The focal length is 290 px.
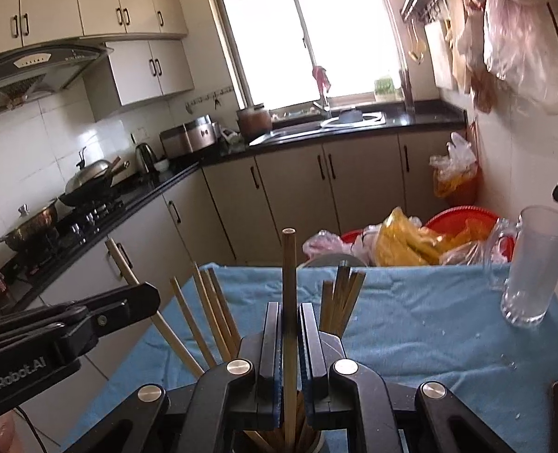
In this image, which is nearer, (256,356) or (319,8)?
(256,356)

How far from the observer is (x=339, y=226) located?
4.992ft

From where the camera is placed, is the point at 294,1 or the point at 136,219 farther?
the point at 294,1

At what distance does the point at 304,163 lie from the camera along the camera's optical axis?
1.400m

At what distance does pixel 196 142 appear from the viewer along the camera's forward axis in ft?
5.094

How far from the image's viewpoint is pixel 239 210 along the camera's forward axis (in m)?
1.685

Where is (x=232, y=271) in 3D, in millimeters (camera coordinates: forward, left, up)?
(588, 97, -93)

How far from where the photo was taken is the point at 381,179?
1308 mm

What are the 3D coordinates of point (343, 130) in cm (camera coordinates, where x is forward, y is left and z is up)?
(128.5, -30.5, 46.2)

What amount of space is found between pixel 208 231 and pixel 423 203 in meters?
1.200

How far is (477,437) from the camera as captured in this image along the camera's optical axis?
41 millimetres

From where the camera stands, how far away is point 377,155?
49.42 inches

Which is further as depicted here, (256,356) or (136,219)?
(136,219)

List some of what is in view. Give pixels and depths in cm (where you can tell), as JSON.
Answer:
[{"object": "kettle", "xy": [145, 158], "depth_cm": 169.7}, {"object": "lidded pot", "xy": [32, 223]}, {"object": "gas stove", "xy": [90, 213], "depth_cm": 108.2}, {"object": "range hood", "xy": [25, 72]}, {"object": "wok", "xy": [93, 181], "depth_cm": 111.5}]

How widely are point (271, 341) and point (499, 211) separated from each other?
1.022 metres

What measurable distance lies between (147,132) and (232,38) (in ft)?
3.056

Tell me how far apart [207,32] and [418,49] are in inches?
56.00

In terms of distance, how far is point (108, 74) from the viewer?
123.7 centimetres
